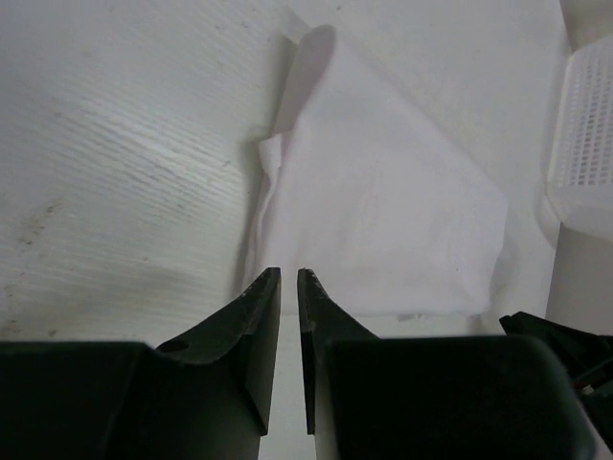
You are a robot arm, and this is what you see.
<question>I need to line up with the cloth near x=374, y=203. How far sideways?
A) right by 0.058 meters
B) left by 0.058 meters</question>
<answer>A</answer>
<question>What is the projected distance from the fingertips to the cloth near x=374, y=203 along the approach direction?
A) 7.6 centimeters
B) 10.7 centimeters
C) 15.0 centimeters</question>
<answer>B</answer>
